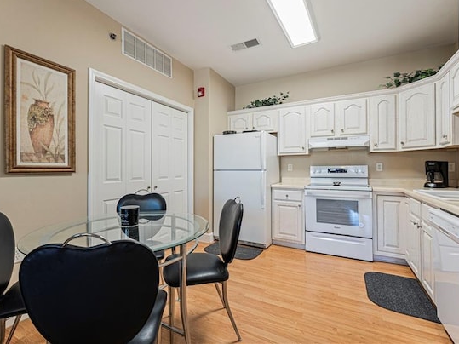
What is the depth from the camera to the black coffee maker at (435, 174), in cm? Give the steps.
Opposite edges: (436, 160), (436, 188)
Actual size parallel to the image plane: about 32.3 cm
Size in the image = 188 - 160 = 28 px
Focal length: about 230 px
Distance = focal length * actual size / size in the image = 230 * 32.3 / 28 = 265.3 cm
